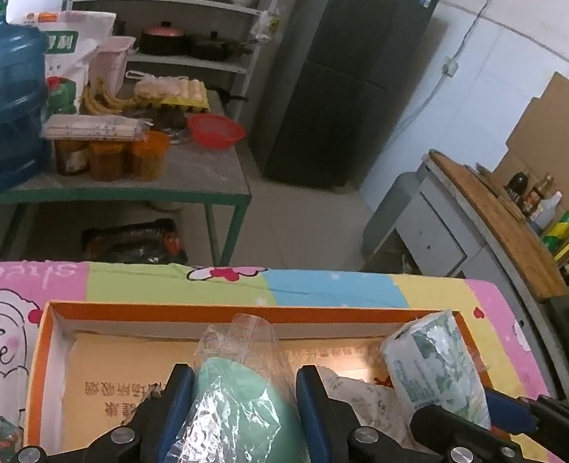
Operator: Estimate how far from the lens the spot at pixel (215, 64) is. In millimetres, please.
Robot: 1562 mm
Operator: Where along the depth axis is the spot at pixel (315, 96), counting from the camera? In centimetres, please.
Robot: 163.0 cm
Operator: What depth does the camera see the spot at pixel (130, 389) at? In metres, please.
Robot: 0.141 m
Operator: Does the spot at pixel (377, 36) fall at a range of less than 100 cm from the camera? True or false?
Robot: False
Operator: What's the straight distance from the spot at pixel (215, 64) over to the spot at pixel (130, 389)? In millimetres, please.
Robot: 1756 mm
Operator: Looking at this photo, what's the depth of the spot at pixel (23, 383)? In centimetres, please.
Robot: 11.7 cm
